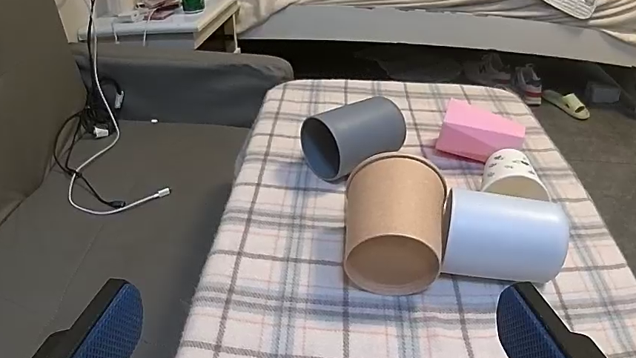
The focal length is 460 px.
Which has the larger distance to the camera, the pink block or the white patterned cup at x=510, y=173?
the pink block
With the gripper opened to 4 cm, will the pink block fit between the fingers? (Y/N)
N
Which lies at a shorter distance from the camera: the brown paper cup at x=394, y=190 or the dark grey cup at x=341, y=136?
the brown paper cup
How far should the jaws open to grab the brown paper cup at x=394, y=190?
7.4 cm
